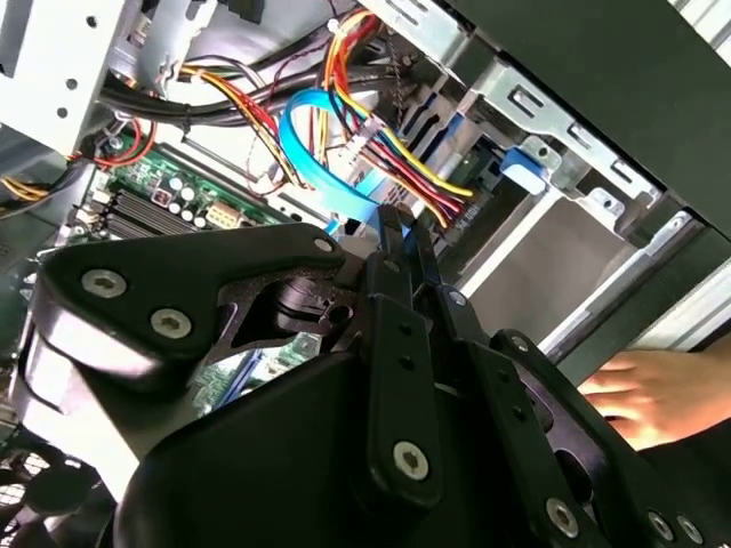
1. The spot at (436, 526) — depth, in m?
0.06 m
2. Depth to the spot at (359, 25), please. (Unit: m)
0.17 m
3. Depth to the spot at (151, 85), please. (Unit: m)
0.23 m
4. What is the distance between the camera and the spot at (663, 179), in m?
0.15 m
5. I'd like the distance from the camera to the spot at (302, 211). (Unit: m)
0.33 m
